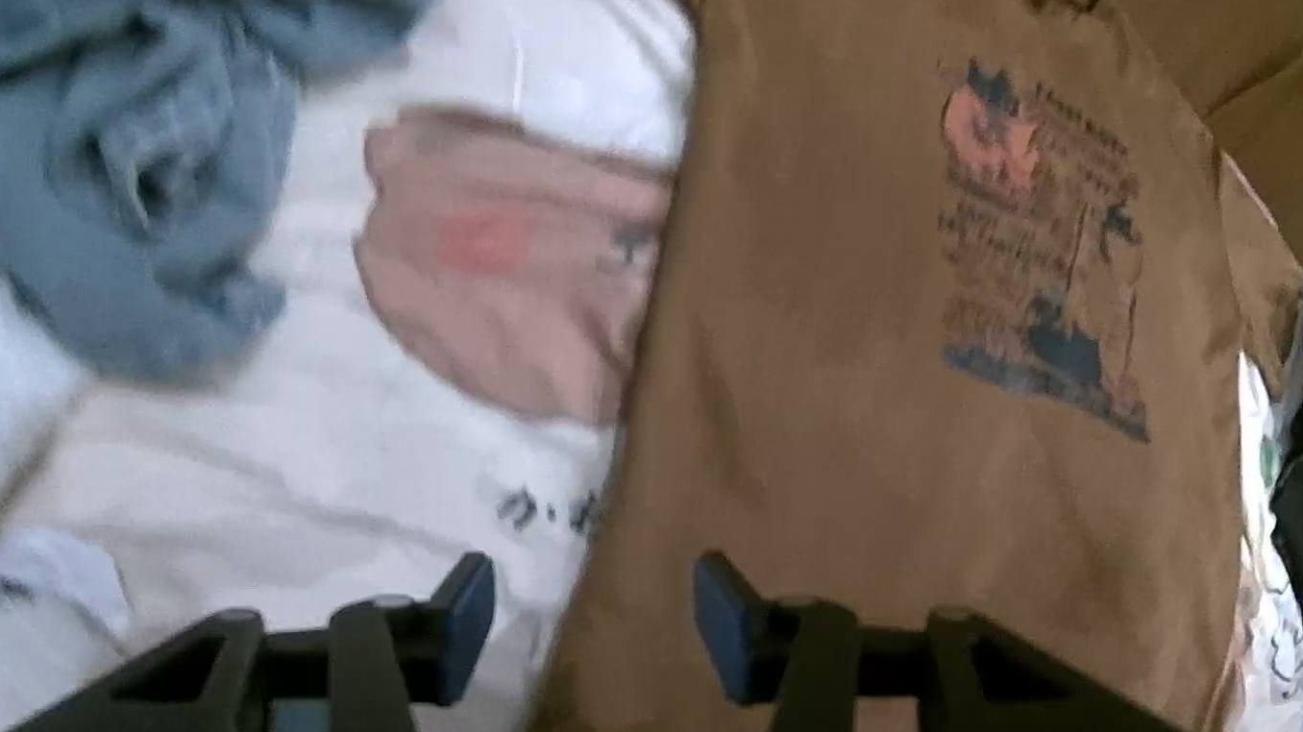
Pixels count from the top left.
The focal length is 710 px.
Assuming x increases rightward, does the brown T-shirt at (953, 317) have a smaller x-coordinate than the image's centre pixel? no
To move the brown T-shirt at (953, 317) farther from the middle of the picture, which way would it have to go, right or left? right
